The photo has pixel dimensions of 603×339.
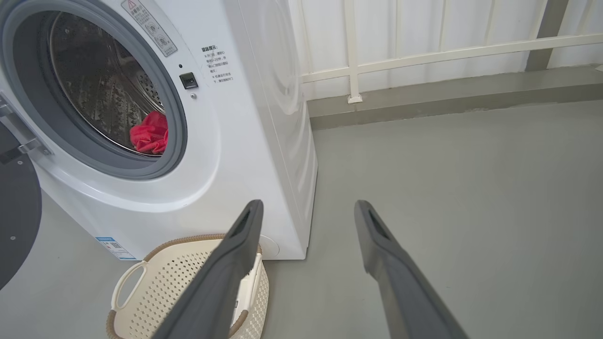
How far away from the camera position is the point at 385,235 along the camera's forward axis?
0.284ft

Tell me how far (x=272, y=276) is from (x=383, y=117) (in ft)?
3.06

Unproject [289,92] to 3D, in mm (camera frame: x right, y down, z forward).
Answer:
(-28, -236, 557)

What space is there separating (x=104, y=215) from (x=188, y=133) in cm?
37.0

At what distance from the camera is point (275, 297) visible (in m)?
0.55

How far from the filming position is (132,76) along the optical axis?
2.400 feet

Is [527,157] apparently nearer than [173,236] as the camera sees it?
No

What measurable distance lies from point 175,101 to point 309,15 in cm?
101.3

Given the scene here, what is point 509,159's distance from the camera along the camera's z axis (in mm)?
746

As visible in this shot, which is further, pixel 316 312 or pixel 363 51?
pixel 363 51

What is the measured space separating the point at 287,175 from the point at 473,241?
1.576ft

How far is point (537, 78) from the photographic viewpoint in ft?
3.32

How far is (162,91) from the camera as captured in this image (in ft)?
1.18

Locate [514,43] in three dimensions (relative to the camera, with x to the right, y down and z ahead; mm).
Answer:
(988, -680, 1004)

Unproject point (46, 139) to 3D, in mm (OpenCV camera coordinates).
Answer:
(-538, -107, 462)

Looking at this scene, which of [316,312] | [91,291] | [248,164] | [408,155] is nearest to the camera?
[248,164]

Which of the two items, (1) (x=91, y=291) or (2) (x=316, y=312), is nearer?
(2) (x=316, y=312)

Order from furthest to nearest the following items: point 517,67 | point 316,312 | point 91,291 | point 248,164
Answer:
point 517,67 → point 91,291 → point 316,312 → point 248,164

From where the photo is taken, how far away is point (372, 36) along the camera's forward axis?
1.10 metres

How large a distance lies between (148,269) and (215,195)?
0.26m

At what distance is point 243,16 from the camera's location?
0.32 meters

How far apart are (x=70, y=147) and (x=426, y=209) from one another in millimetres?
883

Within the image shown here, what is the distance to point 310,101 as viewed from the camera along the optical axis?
134.8 cm
